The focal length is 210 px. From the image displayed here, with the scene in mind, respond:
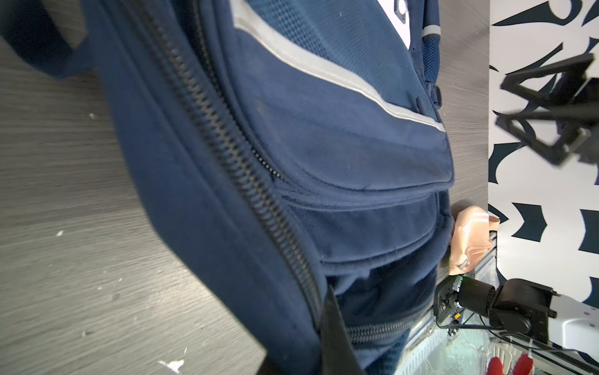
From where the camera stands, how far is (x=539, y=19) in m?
0.542

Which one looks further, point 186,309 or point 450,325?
point 450,325

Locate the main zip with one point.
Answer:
(246, 181)

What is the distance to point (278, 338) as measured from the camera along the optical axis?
0.215ft

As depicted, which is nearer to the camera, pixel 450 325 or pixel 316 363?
pixel 316 363

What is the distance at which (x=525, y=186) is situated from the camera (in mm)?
596

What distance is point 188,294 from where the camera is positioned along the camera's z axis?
17.5 cm

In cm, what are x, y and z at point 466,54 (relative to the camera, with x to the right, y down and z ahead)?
(38.1, -27.9, 49.8)

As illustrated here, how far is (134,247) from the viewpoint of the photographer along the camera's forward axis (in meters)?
0.154

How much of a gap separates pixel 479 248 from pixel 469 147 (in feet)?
0.743

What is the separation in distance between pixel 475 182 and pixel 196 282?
0.658m

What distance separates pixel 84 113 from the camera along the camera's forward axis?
0.450 feet

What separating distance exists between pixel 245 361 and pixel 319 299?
0.193 m

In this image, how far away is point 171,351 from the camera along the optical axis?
0.169 meters

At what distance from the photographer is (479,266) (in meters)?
0.563

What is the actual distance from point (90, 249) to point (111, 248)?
0.010 m

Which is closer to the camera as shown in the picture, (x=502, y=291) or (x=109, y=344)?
(x=109, y=344)

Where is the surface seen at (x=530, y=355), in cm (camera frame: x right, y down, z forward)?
(73.2, 53.7, 68.4)
